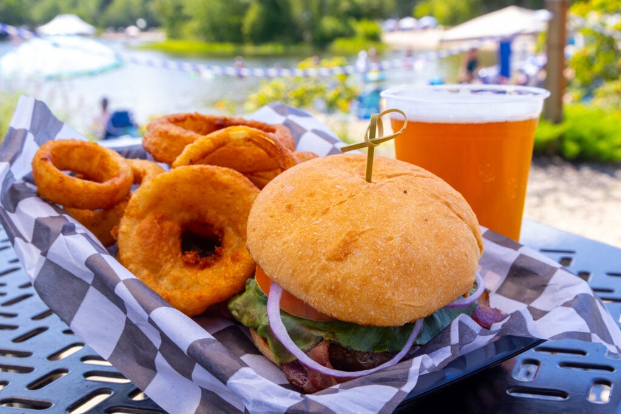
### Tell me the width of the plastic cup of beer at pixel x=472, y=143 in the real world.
approx. 9.9 cm

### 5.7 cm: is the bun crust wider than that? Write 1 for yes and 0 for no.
1

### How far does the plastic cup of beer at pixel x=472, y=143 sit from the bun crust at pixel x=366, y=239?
approx. 15.1 cm

